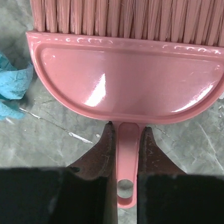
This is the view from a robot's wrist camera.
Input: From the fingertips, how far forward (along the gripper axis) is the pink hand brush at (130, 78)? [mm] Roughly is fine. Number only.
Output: 13
